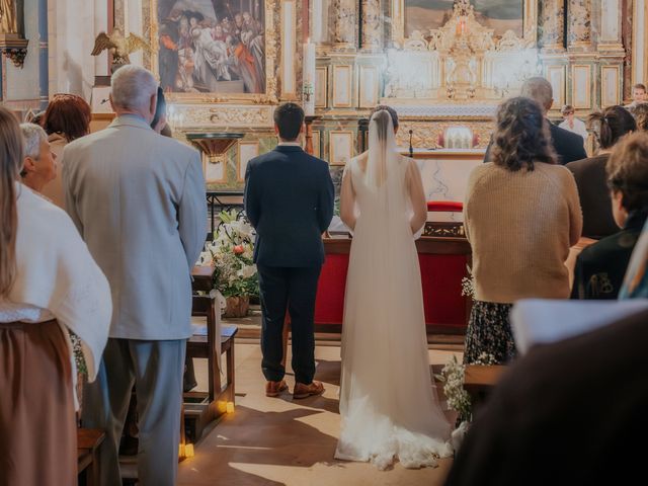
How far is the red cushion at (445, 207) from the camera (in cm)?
753.5
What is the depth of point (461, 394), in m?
3.666
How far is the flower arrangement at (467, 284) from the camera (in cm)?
621.9
